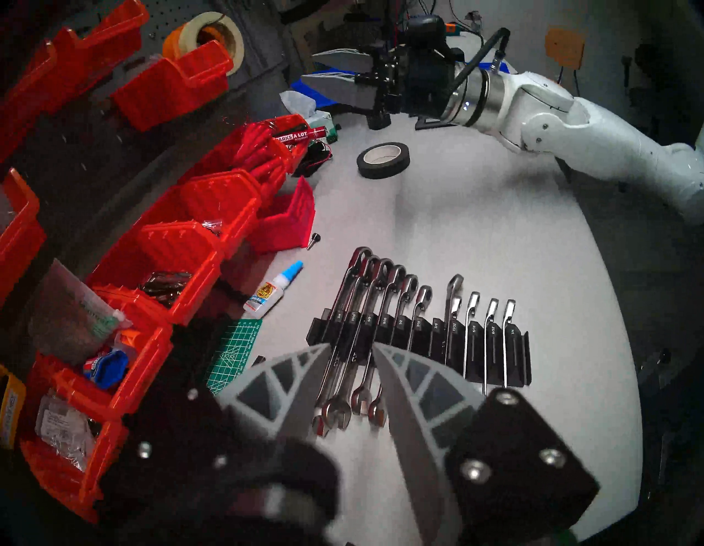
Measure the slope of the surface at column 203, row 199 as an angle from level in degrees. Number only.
82

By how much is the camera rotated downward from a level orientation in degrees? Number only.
46

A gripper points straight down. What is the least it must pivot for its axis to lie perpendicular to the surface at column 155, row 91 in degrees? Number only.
82

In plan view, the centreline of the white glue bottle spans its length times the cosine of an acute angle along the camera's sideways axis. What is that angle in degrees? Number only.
53

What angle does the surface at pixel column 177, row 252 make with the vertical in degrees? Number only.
6

